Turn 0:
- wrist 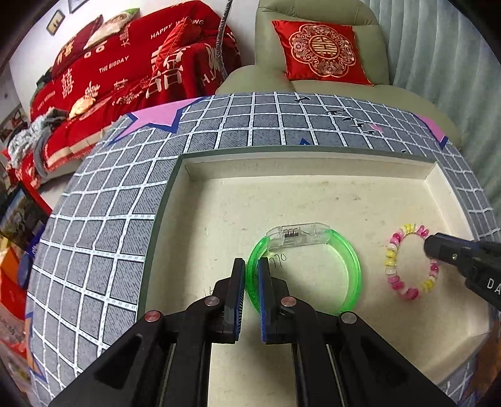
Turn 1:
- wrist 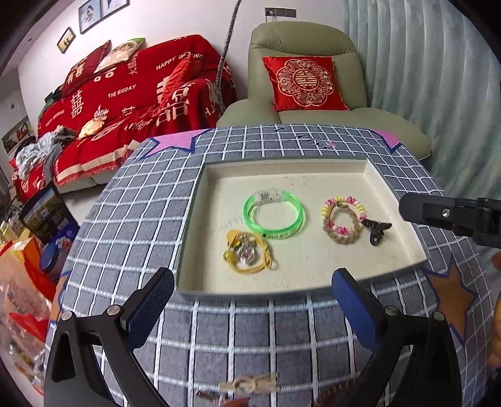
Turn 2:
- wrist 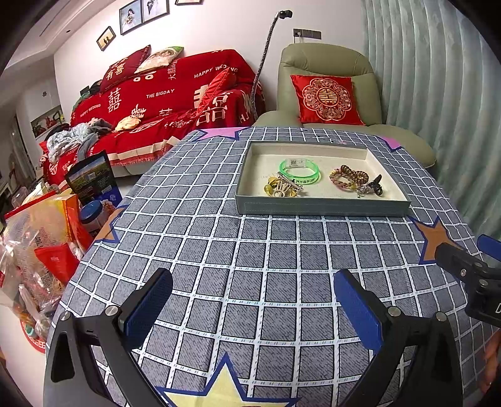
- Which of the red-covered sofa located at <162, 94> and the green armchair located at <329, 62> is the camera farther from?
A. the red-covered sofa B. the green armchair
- A. the red-covered sofa
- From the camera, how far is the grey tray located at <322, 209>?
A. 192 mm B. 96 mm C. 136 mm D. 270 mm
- D. 270 mm
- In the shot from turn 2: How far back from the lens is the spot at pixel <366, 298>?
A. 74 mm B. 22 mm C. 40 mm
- A. 74 mm
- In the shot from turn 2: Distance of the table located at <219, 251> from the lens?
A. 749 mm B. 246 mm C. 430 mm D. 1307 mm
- B. 246 mm
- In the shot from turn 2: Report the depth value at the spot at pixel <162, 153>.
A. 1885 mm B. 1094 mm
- B. 1094 mm
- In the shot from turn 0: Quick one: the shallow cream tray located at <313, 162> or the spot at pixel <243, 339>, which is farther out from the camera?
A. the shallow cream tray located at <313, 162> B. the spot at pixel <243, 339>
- A. the shallow cream tray located at <313, 162>
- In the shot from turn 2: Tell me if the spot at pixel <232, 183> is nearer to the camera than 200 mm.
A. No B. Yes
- A. No
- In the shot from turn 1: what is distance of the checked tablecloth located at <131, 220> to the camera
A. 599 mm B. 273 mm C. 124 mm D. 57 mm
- B. 273 mm
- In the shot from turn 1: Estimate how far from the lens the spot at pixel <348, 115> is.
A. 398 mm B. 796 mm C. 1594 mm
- B. 796 mm
